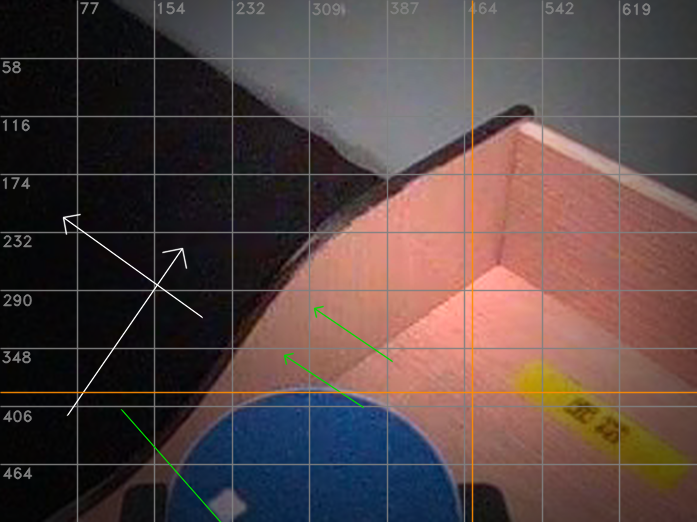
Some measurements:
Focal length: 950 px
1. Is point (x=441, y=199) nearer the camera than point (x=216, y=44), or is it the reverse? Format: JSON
{"result": "point (x=441, y=199)"}
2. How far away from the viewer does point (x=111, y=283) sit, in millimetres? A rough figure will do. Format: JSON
{"result_mm": 424}
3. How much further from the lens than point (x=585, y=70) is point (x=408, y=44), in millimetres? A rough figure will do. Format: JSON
{"result_mm": 70}
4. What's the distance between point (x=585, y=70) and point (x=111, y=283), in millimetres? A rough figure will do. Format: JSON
{"result_mm": 223}
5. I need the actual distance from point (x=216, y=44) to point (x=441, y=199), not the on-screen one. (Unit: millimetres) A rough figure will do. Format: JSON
{"result_mm": 339}
